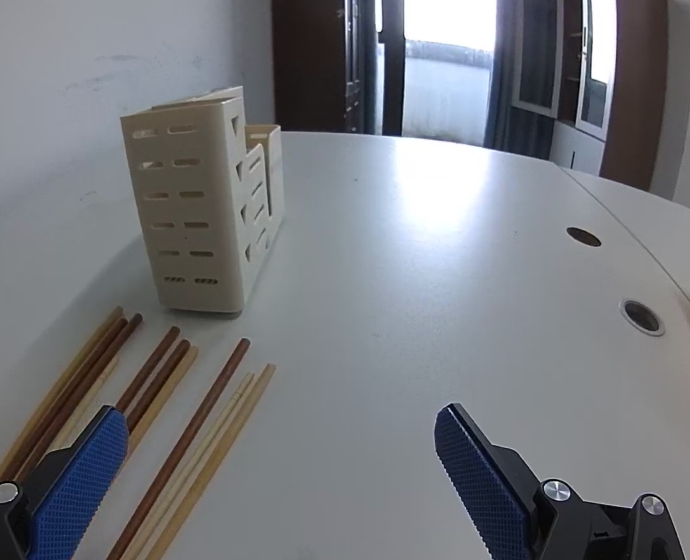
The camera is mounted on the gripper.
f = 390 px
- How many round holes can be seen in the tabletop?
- There are two round holes in the tabletop.
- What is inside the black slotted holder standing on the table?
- The slotted holder is cream-coloured, not black, and nothing can be seen sticking out of it.
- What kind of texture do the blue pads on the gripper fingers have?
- The blue pads have a fine grid of small raised bumps.
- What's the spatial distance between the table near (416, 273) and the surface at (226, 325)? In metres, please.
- 0.166 meters
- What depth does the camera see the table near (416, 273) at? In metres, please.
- 0.336 meters
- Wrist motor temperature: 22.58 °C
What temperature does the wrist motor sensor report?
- The wrist motor sensor reports 22.58 °C.
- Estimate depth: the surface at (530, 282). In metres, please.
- 0.338 meters
